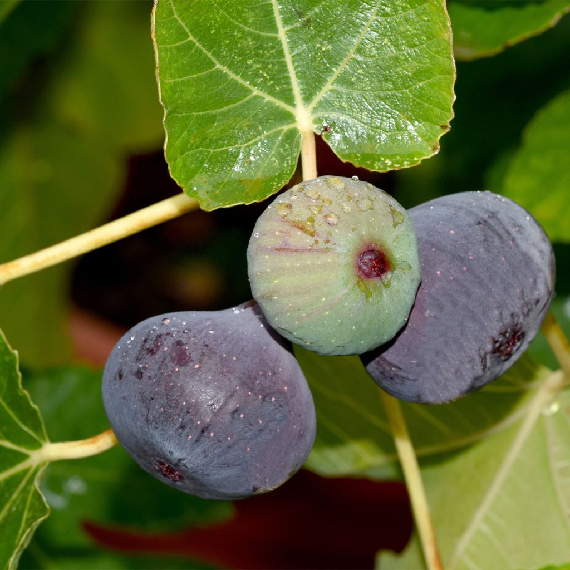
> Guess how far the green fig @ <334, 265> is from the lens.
23.5 centimetres
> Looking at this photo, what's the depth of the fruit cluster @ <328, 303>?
23.6 centimetres
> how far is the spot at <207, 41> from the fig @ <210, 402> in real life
8.4 centimetres
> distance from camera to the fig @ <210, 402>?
24.9 centimetres
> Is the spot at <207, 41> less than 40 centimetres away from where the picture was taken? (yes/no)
Yes
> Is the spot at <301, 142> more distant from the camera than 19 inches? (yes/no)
No
